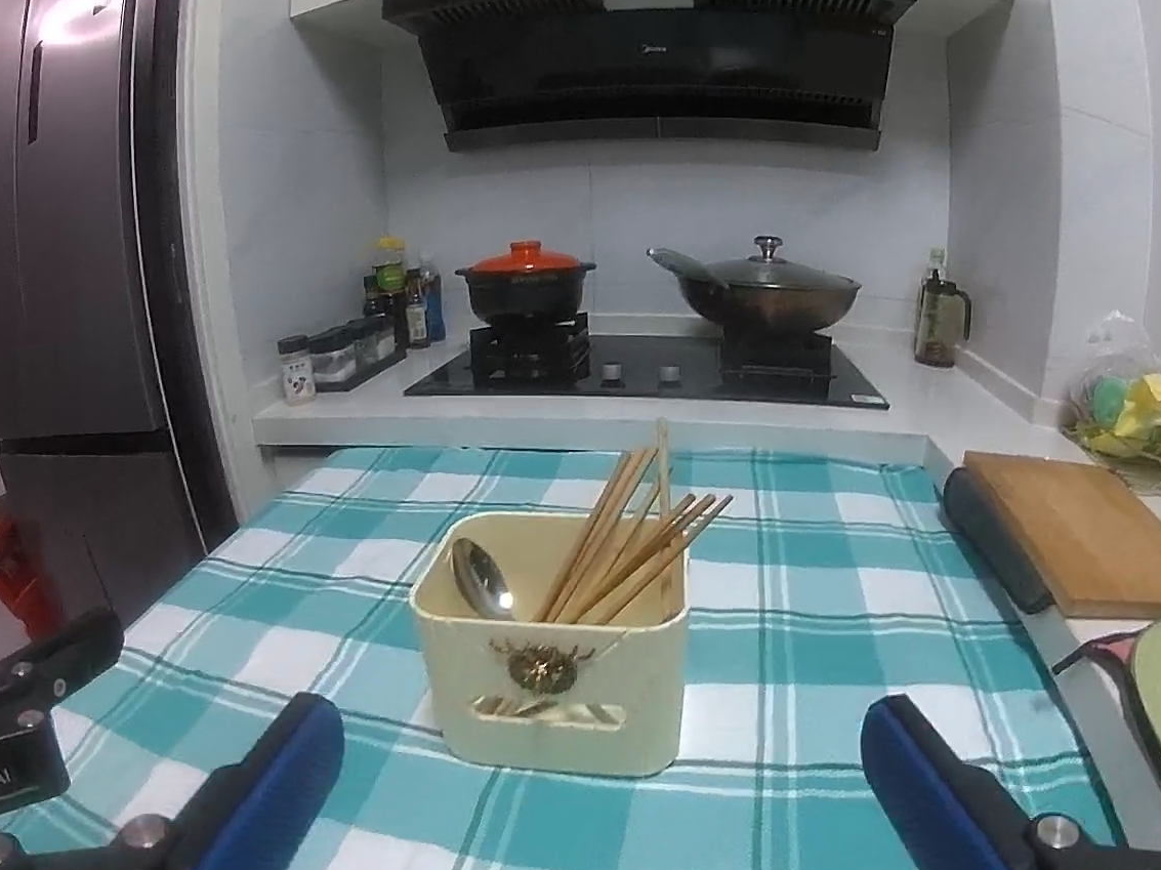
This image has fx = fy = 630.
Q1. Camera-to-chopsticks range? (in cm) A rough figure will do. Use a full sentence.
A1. The distance between the lens and the chopsticks is 44 cm.

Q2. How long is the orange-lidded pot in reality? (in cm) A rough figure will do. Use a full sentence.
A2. The real-world length of the orange-lidded pot comes to approximately 21 cm.

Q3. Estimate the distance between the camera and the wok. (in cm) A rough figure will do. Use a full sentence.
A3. The wok is at a depth of 88 cm.

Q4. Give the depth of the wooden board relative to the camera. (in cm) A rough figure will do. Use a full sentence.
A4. Seen from the camera, the wooden board lies at a depth of 46 cm.

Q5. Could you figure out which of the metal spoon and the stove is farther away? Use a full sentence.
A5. Looking at the metal spoon and the stove, the one further back is the stove.

